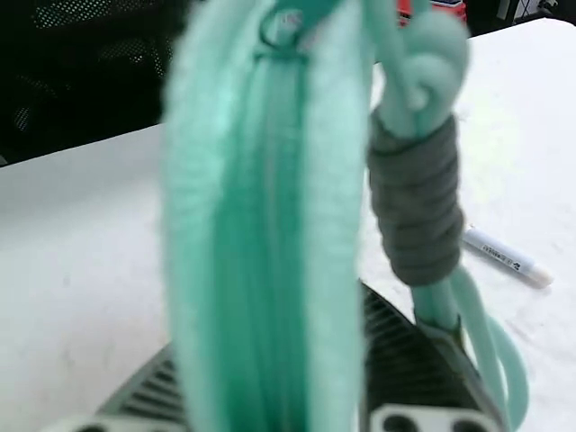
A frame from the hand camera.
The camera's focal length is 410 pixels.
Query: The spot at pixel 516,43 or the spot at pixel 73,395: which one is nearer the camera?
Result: the spot at pixel 73,395
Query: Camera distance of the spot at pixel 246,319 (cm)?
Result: 11.3 cm
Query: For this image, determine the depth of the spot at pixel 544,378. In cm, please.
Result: 25.9 cm
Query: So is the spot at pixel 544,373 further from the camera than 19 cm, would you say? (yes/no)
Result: yes
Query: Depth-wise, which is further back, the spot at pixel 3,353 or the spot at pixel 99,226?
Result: the spot at pixel 99,226
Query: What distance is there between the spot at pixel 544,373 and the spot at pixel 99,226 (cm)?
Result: 38.8 cm
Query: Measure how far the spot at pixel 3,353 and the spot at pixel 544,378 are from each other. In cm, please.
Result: 38.7 cm
